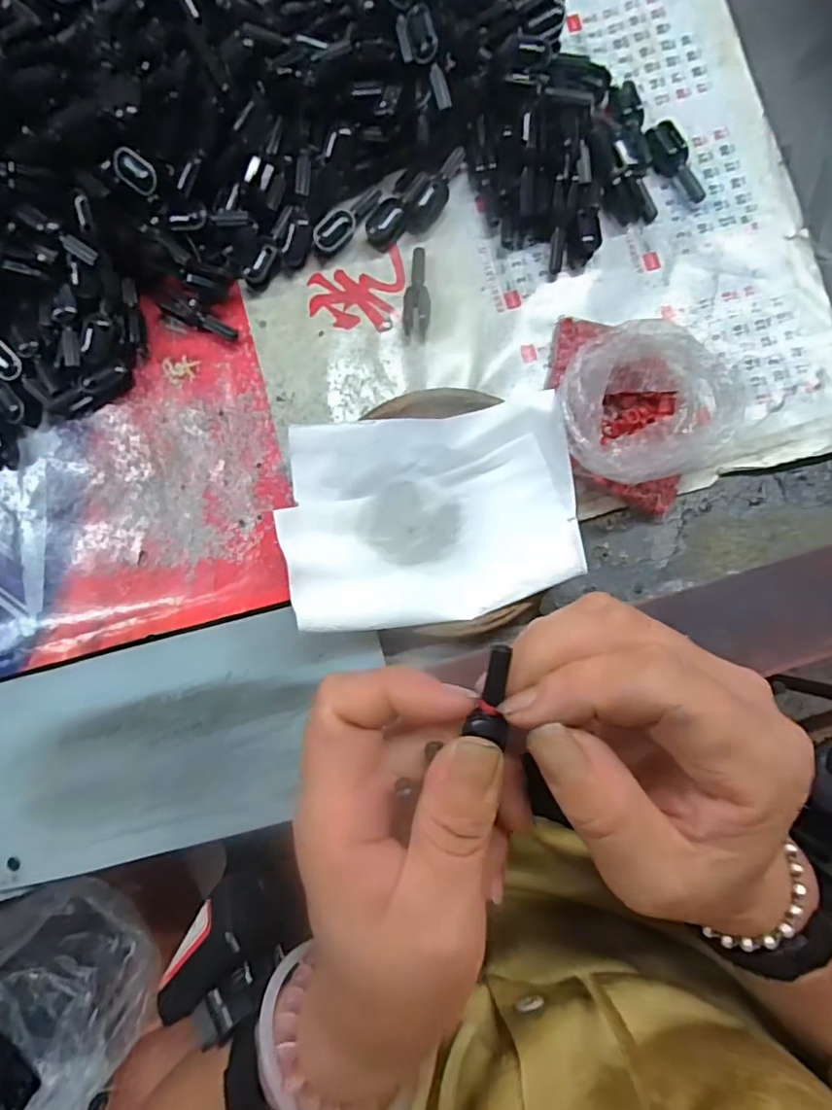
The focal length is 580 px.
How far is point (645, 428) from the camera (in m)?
0.240
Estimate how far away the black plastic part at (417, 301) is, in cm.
28.2
